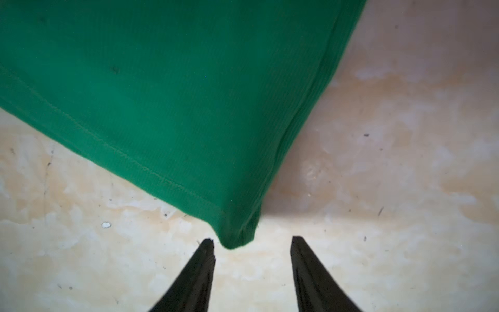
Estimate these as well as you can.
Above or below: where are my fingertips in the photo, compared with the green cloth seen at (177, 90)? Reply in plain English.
In the photo, the fingertips are below the green cloth seen at (177, 90).
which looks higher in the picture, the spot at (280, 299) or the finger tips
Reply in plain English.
The finger tips are higher in the picture.
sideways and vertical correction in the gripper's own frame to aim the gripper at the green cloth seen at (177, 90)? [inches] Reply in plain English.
The sideways and vertical offset from the gripper's axis to the green cloth seen at (177, 90) is 1.5 inches left and 2.9 inches up.
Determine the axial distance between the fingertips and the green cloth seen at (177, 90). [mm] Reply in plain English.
In the gripper's forward direction, the gap from the tips to the green cloth seen at (177, 90) measures 36 millimeters.
